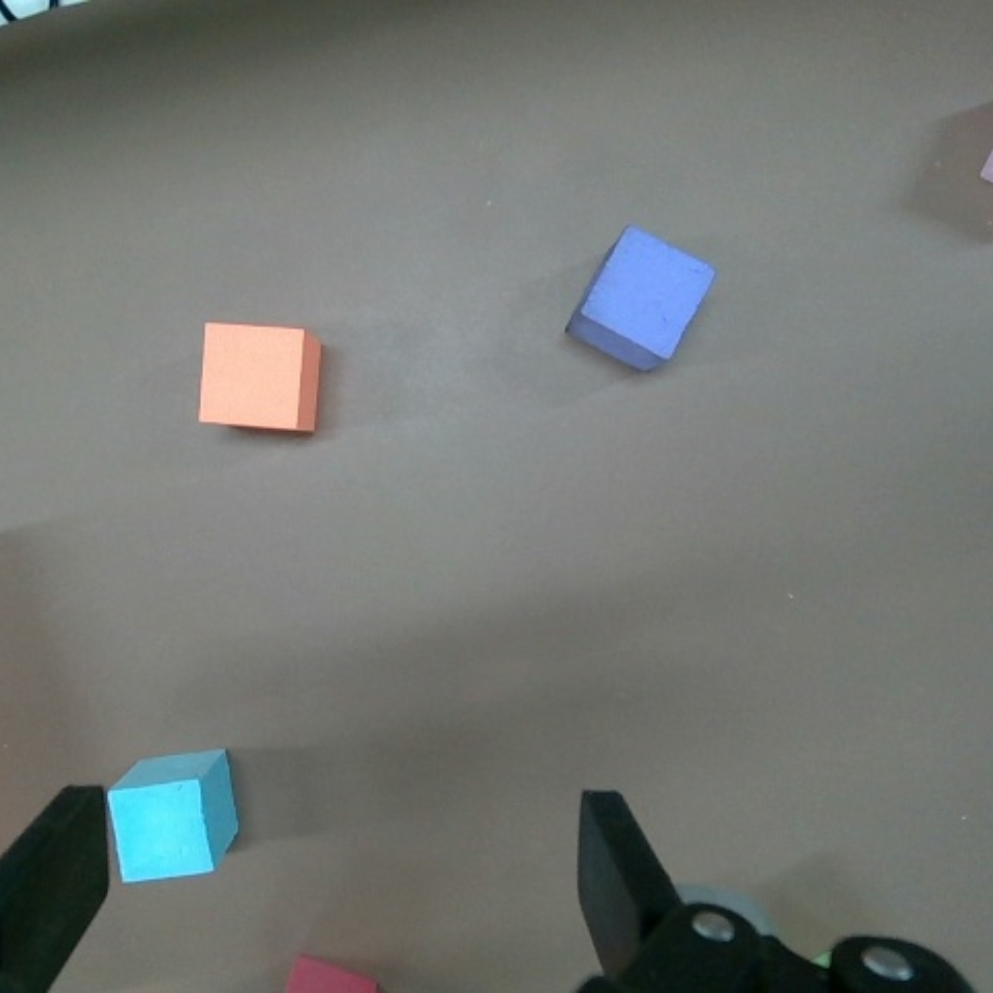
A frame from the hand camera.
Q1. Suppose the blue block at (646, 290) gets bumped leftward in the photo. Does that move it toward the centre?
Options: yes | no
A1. yes

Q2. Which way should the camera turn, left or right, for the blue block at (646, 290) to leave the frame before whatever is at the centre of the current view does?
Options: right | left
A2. left

